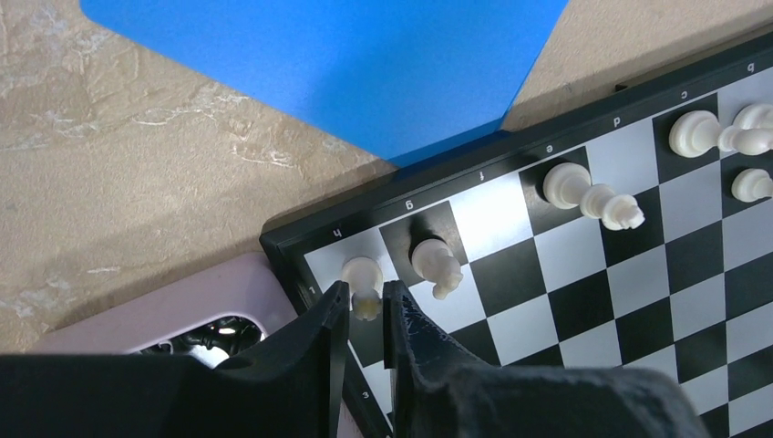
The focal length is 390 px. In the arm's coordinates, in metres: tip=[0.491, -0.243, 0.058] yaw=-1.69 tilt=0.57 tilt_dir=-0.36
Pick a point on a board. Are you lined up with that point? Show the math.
Board: at (578, 296)
Where the gripper would land: (371, 288)
Gap right in the picture ≈ 0.104 m
Gap up in the picture ≈ -0.022 m
Picture right, in the arm's axes = (cos(yaw), sin(yaw)) = (cos(-1.69), sin(-1.69)) = (-0.119, -0.993)
Picture up, in the arm's axes = (-sin(yaw), cos(yaw)) = (0.993, -0.119)
Move = gap right × picture right + gap up × picture up = 0.104 × (-0.119, -0.993) + (-0.022) × (0.993, -0.119) = (-0.034, -0.101) m
Target = tip + move = (0.491, -0.243) + (-0.034, -0.101) = (0.457, -0.344) m
Distance to move = √((-0.034)² + (-0.101)²) = 0.107 m
Lined up (within 0.02 m)? 0.107 ≥ 0.02, so no
